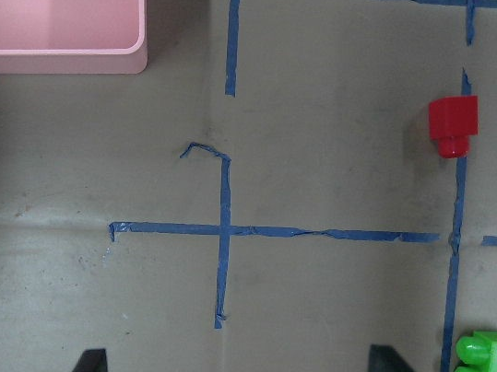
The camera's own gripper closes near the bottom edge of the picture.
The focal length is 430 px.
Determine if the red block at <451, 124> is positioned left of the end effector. no
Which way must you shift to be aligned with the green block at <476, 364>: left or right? right
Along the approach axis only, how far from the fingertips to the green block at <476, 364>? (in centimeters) 25.5 cm
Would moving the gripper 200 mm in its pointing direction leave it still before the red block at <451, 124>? yes
